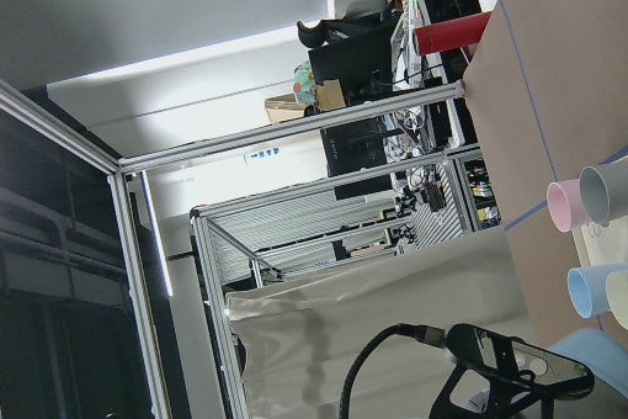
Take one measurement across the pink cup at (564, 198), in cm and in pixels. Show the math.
Real size: about 7.1 cm
Opposite edges: (560, 181), (573, 228)
Size in pixels = sqrt((573 - 560)^2 + (228 - 181)^2) = 49 px
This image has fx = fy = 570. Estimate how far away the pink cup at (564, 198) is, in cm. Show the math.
Depth = focal length * real size / size in pixels = 570 * 7.1 / 49 = 82.6 cm
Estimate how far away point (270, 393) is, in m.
1.96
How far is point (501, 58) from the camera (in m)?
1.16
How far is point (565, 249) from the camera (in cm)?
107.7
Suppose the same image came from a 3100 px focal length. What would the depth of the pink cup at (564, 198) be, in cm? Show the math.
Depth = focal length * real size / size in pixels = 3100 * 7.1 / 49 = 449.2 cm
